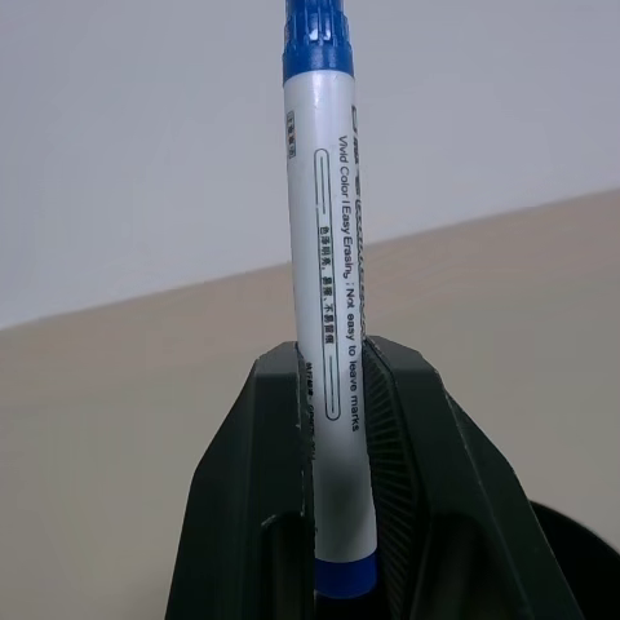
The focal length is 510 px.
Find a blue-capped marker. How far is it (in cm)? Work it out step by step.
Position in the image: (319, 87)
Endpoints: (294, 300), (361, 297)
Size in pixels = sqrt((361 - 294)**2 + (300 - 297)**2) = 67 px
True size ~ 1.2 cm
Distance from the camera = focal length * true size / size in pixels = 510 * 1.2 / 67 = 9.1 cm
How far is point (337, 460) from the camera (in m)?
0.09
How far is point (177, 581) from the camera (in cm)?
5.5
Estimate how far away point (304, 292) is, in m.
0.10
